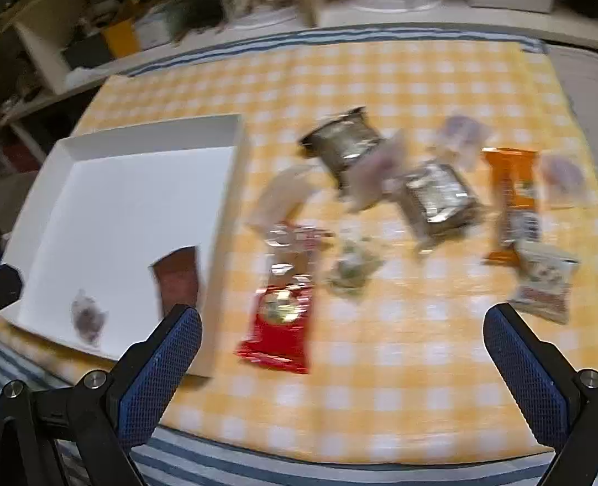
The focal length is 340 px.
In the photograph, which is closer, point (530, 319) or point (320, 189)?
point (530, 319)

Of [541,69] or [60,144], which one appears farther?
[60,144]

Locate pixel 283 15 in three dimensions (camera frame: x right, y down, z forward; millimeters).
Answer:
(-40, -410, 519)

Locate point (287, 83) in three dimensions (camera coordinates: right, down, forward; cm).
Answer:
(-1.9, -21.4, 42.4)

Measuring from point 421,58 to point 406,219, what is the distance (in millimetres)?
245

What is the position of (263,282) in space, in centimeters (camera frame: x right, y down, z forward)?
(-3.3, 3.7, 31.5)

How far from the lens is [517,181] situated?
271 mm

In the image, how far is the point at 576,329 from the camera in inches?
8.53

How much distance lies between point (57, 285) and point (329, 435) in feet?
1.179

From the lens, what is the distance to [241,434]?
24.2 cm

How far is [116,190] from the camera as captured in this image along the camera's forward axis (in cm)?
40.2

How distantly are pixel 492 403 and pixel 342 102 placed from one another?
1.190 feet

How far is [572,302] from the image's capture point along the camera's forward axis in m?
0.229

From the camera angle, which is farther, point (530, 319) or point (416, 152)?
point (416, 152)

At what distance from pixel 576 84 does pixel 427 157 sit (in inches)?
12.14

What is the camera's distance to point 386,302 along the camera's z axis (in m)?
0.284

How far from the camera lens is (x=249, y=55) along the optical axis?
0.473 metres

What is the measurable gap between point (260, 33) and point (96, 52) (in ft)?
1.512

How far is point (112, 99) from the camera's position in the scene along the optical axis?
506 mm

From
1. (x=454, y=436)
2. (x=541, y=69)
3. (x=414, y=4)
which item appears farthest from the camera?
(x=414, y=4)

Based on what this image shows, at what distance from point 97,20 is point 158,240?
2.233ft

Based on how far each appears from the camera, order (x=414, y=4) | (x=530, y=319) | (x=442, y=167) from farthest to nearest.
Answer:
(x=414, y=4) → (x=442, y=167) → (x=530, y=319)

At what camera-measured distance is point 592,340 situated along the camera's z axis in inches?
8.09
